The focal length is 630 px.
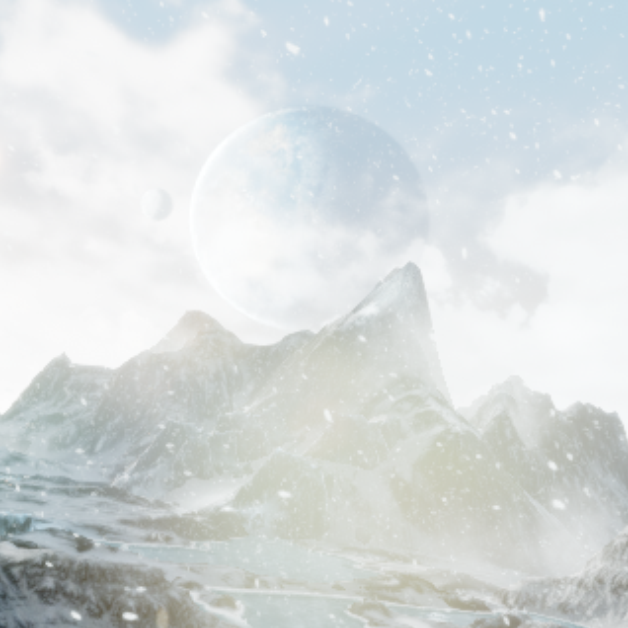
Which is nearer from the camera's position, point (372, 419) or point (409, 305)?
point (372, 419)

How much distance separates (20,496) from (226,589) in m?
18.9

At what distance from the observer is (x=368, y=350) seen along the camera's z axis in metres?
73.8

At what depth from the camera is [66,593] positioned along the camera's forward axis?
8.98 metres

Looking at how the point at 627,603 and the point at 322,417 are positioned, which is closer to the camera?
the point at 627,603

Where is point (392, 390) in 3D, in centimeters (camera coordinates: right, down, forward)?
(765, 823, 6524)

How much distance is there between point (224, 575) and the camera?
731 inches

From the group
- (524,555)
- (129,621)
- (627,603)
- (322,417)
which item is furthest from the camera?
(322,417)

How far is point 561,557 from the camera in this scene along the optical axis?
159ft

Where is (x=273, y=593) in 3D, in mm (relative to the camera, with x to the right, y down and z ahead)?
(-1280, 8680, 18671)

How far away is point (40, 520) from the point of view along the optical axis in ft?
77.3

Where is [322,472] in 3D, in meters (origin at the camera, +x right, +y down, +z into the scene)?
(0.53, 12.70, 48.67)

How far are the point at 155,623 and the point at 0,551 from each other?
9.51 feet

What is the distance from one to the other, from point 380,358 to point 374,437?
19.7m

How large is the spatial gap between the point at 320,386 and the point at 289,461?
75.6ft

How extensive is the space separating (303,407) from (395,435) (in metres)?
14.5

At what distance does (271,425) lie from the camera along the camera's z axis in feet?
213

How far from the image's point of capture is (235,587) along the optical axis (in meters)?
18.1

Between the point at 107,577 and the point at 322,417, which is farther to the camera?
the point at 322,417

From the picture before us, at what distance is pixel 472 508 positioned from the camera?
47908 mm

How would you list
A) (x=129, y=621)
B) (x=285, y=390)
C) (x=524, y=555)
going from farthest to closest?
(x=285, y=390), (x=524, y=555), (x=129, y=621)

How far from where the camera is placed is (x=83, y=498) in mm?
37881

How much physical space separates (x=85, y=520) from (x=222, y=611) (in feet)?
52.8
